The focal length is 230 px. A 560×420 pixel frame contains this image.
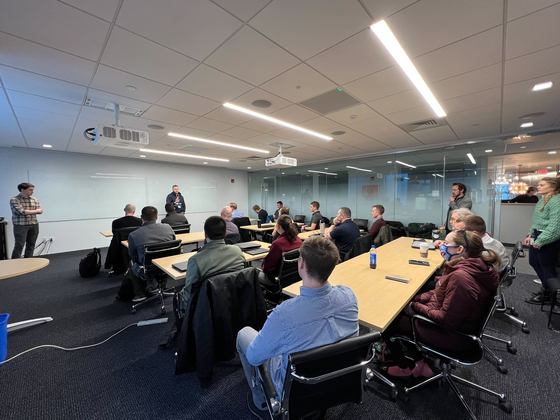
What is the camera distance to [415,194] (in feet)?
21.3

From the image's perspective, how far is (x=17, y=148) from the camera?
576cm

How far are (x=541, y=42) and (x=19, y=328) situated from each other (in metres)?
5.89

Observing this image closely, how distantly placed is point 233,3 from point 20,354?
3.56 meters

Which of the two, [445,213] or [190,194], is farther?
[190,194]

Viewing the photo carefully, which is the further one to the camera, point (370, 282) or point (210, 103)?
point (210, 103)

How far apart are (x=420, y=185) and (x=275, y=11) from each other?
20.5 ft

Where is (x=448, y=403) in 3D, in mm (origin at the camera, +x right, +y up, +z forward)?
(1219, -1397, 1661)

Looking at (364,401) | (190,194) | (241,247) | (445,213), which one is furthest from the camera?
(190,194)

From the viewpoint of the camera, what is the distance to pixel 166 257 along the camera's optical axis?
9.86 feet

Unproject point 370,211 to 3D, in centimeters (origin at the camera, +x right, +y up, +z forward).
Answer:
(292, -6, 739)

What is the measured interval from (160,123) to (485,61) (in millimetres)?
4439

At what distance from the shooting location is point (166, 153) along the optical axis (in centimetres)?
664

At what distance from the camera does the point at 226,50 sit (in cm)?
206

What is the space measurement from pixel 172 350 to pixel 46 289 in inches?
125

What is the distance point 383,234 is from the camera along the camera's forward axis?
3.97 m

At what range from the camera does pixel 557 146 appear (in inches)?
209

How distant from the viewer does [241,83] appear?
2650 mm

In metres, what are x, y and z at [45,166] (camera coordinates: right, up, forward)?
(-6.30, 1.16, 6.17)

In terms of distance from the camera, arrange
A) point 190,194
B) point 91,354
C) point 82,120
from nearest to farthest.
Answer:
point 91,354 < point 82,120 < point 190,194

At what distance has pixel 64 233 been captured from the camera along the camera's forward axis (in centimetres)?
648

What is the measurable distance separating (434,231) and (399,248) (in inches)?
23.3

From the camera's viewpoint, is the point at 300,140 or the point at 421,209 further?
the point at 421,209
